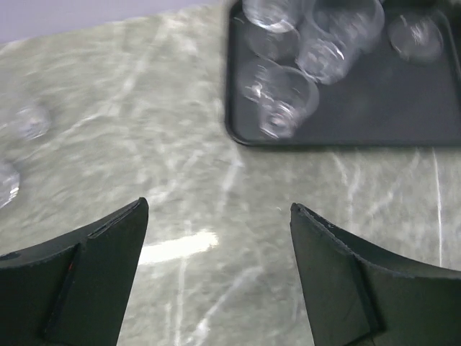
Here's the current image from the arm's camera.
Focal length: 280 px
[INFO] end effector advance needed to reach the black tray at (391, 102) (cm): 23.7
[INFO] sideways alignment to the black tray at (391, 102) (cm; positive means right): +22.1
